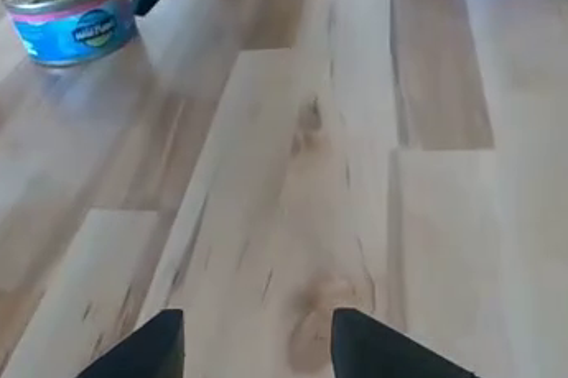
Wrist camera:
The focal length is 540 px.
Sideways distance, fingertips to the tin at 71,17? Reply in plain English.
Roughly 104 mm to the left.
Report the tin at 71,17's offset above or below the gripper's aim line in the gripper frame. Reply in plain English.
You need 76 mm up.
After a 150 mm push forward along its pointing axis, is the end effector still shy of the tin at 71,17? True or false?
True.
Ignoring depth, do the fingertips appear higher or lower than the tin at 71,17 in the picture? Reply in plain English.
The fingertips are lower in the picture.
